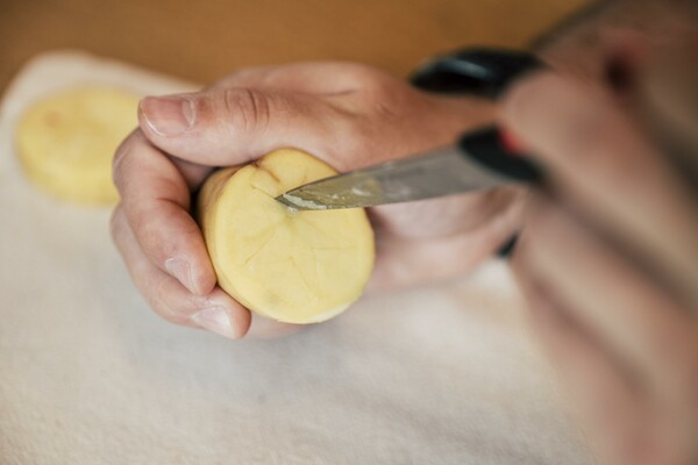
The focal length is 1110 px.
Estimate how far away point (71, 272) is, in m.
0.403
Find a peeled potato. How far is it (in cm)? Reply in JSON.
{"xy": [283, 242], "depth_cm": 34.0}
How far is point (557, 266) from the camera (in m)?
0.260
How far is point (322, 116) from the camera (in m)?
0.366
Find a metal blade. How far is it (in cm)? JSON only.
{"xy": [396, 181], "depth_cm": 29.5}
